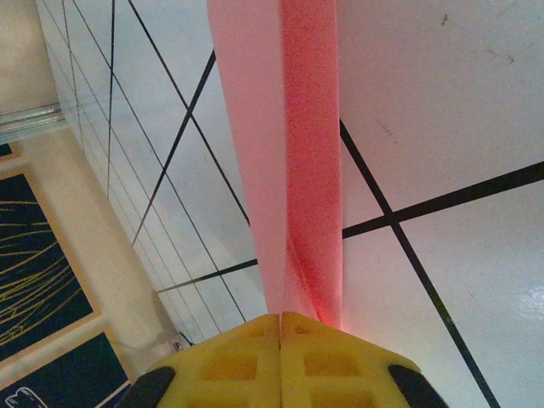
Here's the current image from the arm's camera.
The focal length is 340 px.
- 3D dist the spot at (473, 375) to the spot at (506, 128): 8.5 centimetres.
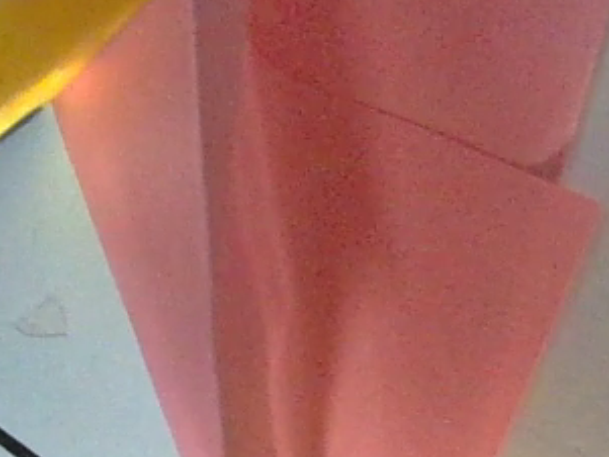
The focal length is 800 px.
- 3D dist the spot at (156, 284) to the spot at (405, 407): 4.4 centimetres.
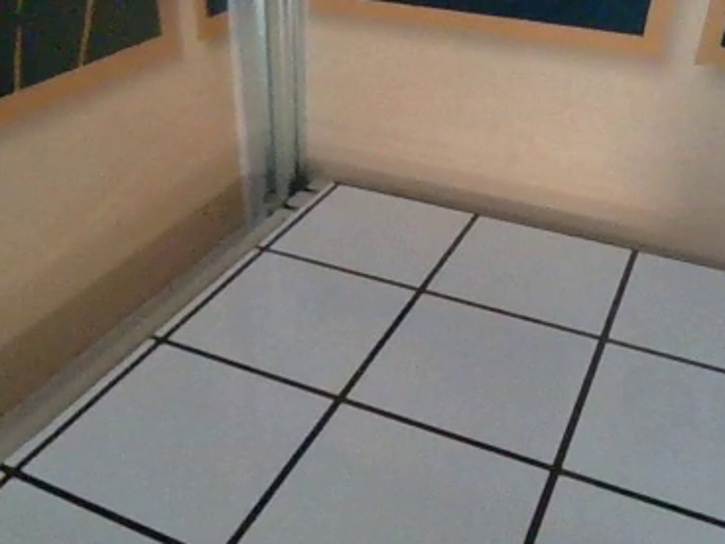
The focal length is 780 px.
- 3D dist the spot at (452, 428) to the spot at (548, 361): 7.1 centimetres.
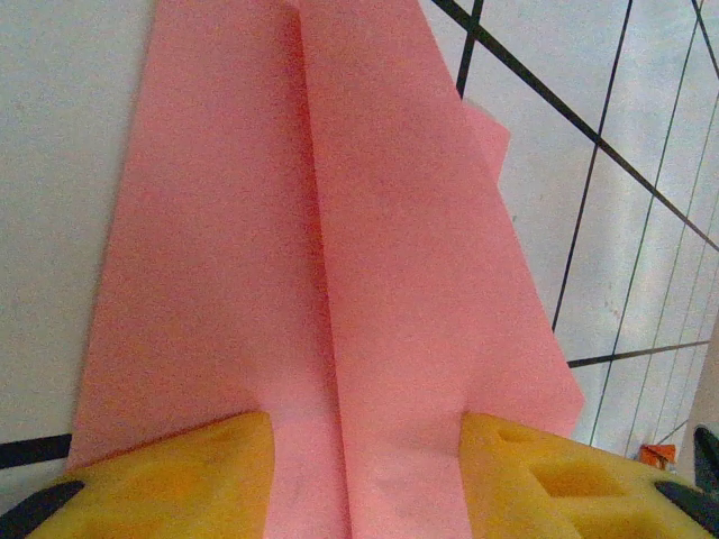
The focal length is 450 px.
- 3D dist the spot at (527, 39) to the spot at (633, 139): 11.5 centimetres.
